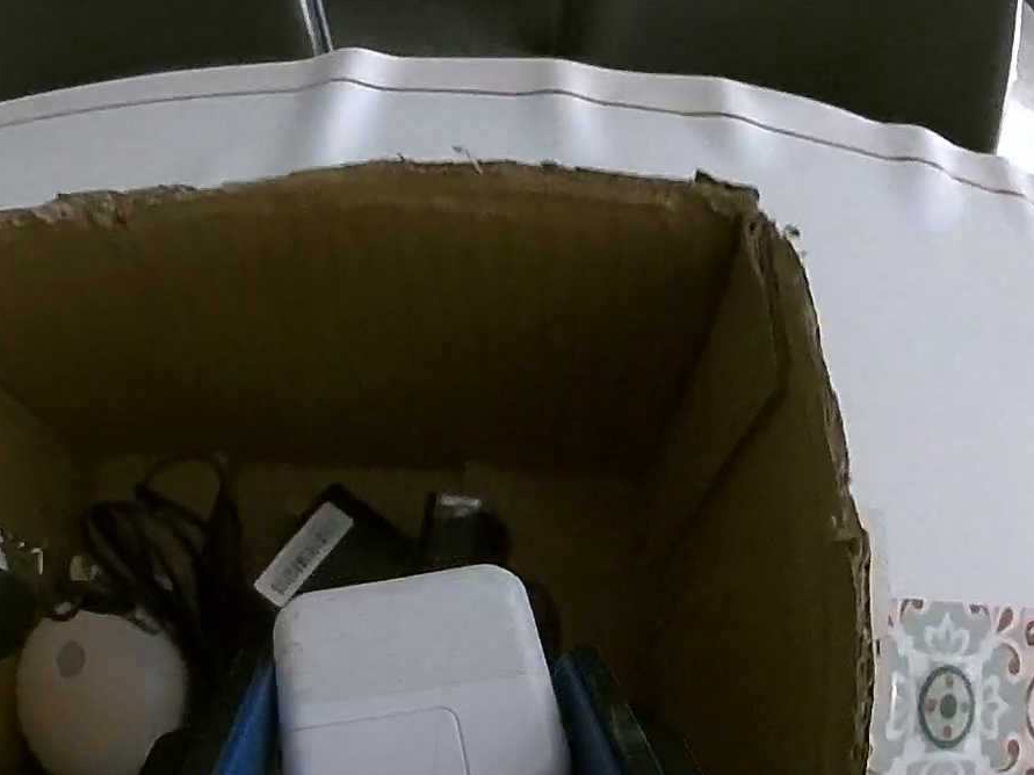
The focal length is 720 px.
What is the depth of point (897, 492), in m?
0.245
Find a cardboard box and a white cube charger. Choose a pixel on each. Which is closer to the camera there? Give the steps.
Cardboard box: at (601, 356), depth ~ 17.6 cm
White cube charger: at (414, 690), depth ~ 10.6 cm
Compare the depths: 10.6 < 17.6
Answer: white cube charger
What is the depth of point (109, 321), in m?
0.179
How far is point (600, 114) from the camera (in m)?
0.341
